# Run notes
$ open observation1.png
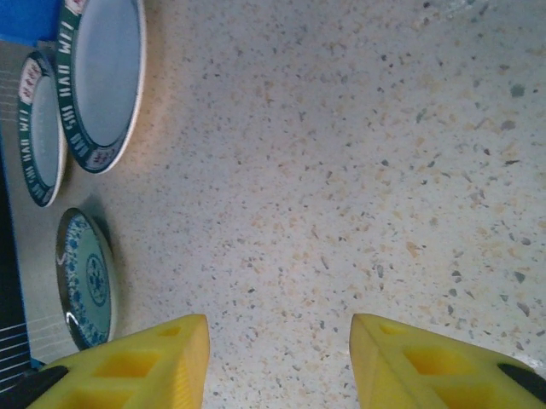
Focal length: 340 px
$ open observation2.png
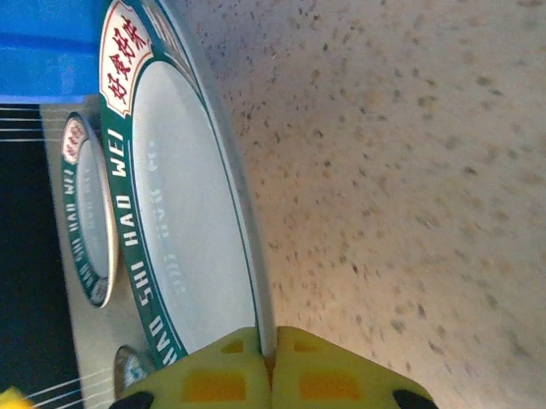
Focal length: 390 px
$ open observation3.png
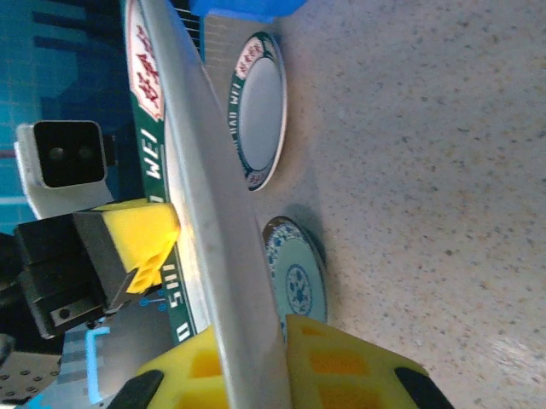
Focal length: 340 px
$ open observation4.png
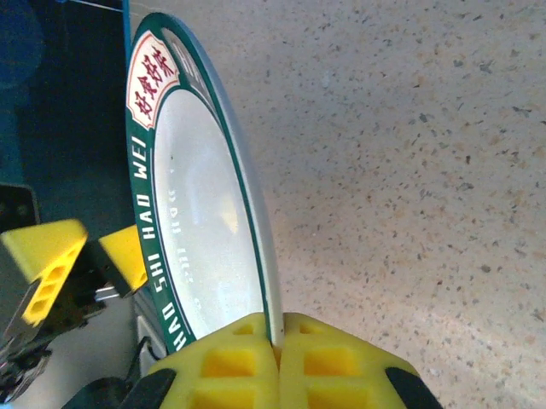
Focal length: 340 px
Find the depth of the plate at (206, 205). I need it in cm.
It's 15 cm away.
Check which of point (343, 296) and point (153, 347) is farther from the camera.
point (153, 347)
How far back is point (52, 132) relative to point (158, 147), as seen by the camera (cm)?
About 39 cm further away.
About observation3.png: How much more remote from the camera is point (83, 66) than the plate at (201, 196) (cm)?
Point (83, 66) sits 59 cm further back.
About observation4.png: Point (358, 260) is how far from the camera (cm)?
20 cm, roughly.
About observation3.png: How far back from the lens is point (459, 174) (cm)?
About 18 cm from the camera.
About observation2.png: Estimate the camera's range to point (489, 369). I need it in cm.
9 cm from the camera.
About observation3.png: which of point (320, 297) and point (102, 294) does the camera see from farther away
The farther one is point (320, 297).
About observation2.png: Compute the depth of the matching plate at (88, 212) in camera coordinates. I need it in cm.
It's 38 cm away.
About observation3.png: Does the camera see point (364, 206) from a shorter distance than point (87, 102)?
Yes.
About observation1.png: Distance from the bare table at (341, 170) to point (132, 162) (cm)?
Best guess: 20 cm.
